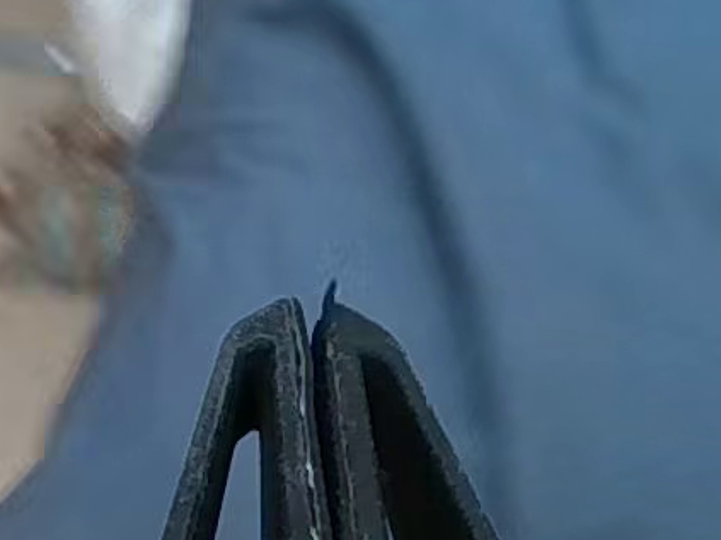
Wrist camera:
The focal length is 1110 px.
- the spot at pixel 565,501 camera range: 0.391 m.
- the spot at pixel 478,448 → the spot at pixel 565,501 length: 0.035 m.
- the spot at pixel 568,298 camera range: 0.436 m.
